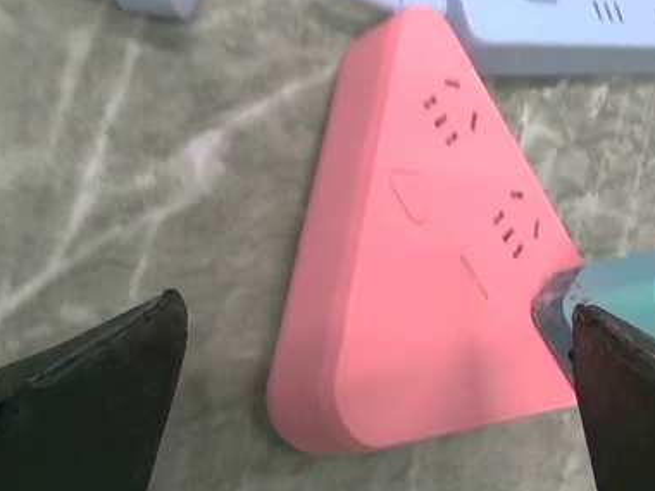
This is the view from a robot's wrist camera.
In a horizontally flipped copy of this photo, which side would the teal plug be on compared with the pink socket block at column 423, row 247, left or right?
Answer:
left
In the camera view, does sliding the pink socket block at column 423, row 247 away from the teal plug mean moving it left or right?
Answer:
left
